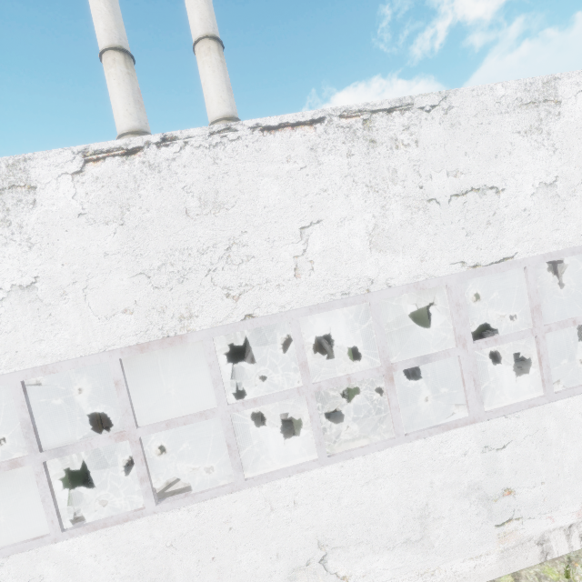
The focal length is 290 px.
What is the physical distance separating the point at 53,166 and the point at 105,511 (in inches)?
373

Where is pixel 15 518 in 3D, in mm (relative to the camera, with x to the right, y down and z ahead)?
(-8441, 6990, 8930)

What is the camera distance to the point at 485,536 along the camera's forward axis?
15.9 ft

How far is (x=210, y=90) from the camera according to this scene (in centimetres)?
2234

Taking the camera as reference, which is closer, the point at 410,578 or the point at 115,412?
the point at 410,578

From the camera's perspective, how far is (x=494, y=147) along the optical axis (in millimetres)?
4613

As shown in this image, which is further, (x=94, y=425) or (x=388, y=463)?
(x=94, y=425)

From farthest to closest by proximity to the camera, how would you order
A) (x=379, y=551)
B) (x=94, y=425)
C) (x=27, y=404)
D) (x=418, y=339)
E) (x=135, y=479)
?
(x=418, y=339)
(x=94, y=425)
(x=135, y=479)
(x=379, y=551)
(x=27, y=404)

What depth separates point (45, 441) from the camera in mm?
10125

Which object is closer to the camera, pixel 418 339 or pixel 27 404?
pixel 27 404

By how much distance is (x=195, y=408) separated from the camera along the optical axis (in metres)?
14.5

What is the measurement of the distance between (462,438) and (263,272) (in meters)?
4.20

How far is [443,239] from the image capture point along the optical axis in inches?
180

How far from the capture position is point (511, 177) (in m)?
4.67

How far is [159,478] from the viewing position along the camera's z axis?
30.9 feet

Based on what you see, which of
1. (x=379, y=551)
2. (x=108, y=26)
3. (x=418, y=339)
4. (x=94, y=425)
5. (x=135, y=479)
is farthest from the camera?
(x=108, y=26)

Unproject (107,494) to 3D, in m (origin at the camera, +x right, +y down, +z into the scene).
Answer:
(-5.79, 6.42, 9.19)

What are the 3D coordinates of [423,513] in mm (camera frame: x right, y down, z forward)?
(2144, 3602, 4715)

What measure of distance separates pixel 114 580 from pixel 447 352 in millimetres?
6018

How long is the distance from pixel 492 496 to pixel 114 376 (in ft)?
20.7

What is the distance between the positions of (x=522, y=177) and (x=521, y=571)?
6588 millimetres

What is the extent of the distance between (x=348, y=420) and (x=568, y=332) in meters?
10.0

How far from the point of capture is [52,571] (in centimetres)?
409
